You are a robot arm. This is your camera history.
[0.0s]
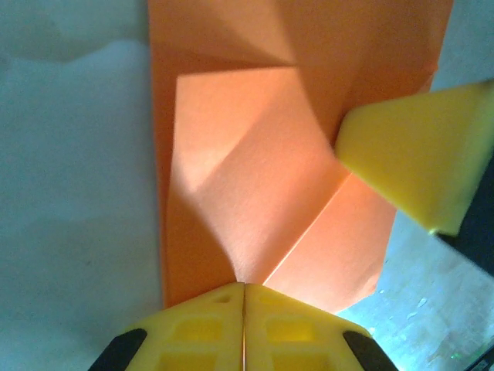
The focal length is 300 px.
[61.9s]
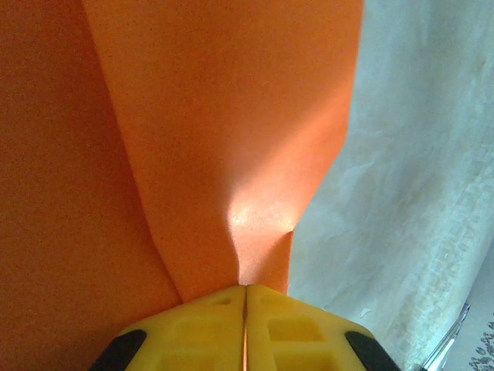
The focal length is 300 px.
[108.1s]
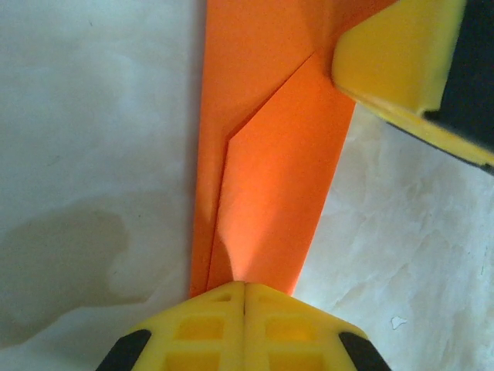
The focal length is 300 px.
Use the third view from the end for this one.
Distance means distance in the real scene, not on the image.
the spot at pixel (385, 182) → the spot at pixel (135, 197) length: 0.06 m
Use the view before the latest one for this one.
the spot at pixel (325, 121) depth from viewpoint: 0.09 m
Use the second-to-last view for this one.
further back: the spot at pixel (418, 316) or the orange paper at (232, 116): the spot at pixel (418, 316)
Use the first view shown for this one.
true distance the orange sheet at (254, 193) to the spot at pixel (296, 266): 0.04 m
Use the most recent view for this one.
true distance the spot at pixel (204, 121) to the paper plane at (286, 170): 0.03 m
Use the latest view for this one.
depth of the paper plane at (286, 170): 0.10 m
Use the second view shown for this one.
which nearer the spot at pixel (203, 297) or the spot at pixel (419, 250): the spot at pixel (203, 297)
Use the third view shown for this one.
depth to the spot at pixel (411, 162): 0.15 m
